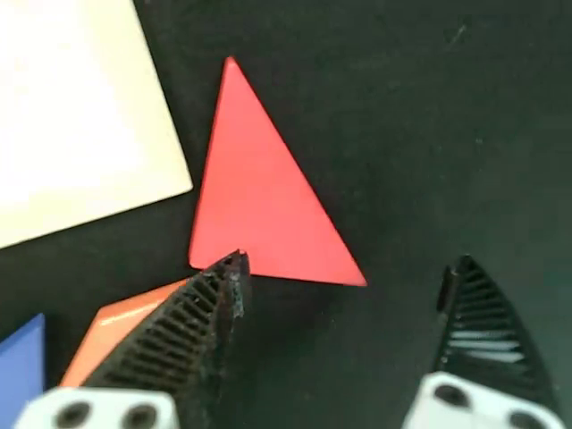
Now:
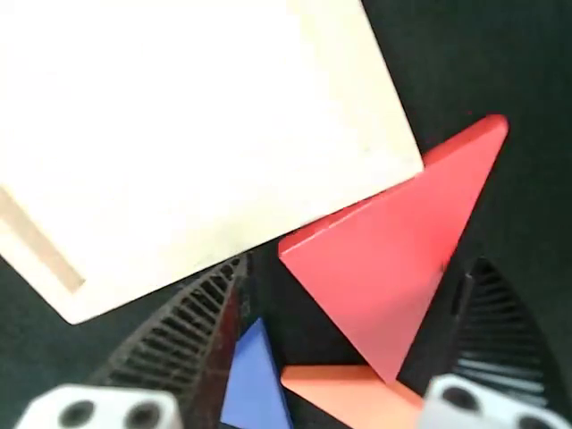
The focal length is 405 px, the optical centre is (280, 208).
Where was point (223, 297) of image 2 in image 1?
on the gripper
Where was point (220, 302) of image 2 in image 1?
on the gripper
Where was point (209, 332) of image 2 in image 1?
on the gripper
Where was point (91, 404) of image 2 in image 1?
on the gripper
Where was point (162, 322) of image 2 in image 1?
on the gripper
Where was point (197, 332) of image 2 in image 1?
on the gripper
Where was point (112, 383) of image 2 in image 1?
on the gripper
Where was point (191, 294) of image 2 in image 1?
on the gripper
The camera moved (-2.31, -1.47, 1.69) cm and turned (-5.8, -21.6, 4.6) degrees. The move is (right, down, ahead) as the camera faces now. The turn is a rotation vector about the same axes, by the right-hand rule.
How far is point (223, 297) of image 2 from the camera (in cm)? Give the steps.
Match in image 1: it moves with the camera, so can't triangulate
Depth ≈ 10.8 cm
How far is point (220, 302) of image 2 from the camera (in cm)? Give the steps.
Match in image 1: it moves with the camera, so can't triangulate
Depth ≈ 10.9 cm
